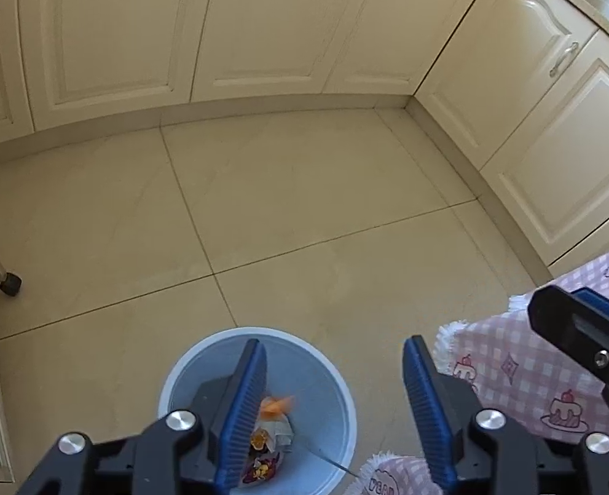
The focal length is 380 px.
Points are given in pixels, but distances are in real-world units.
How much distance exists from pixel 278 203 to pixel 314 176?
15.9 centimetres

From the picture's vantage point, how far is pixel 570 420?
0.876ft

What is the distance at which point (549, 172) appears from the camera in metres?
0.965

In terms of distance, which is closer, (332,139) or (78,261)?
(78,261)

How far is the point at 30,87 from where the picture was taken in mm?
633

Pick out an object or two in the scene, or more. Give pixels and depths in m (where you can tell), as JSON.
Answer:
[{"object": "tiled floor", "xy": [267, 211], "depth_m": 0.930}, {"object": "orange scrap", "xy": [276, 404]}]

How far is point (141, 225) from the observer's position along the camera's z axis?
799 millimetres

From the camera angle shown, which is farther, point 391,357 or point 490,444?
point 391,357

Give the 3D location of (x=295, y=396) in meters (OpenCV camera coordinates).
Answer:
(-0.016, 0.233, 0.561)

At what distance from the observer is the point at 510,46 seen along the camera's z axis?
3.102 feet

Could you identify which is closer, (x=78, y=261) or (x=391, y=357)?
(x=78, y=261)

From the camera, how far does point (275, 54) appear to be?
92.9 cm

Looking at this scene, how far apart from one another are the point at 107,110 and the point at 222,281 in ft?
1.738

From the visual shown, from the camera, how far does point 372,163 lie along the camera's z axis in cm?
116.2

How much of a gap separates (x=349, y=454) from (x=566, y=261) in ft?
3.193

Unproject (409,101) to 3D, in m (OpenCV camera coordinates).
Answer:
(0.410, -0.582, 1.384)

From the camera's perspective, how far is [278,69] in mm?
983

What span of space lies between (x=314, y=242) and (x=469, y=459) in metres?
0.859
